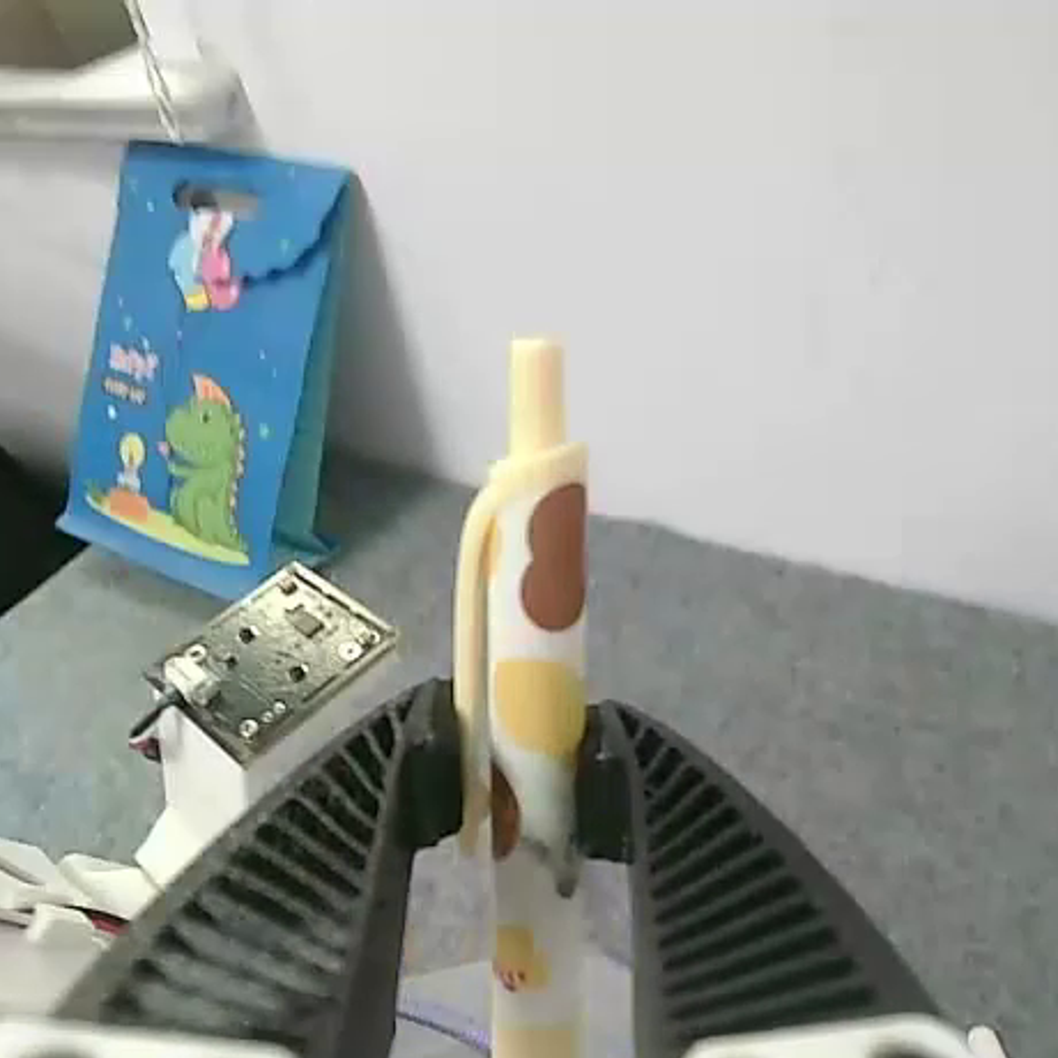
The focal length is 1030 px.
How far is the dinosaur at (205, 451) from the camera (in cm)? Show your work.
Physical size ≈ 10.6 cm
Opposite edges: (204, 375), (207, 541)
Size in the image = √((207 - 204)² + (541 - 375)²) = 166 px
Depth = focal length · physical size / size in the image = 1030 · 10.6 / 166 = 65.8 cm
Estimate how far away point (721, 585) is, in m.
0.613
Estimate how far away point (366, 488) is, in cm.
74.6
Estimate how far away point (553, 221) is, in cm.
55.2
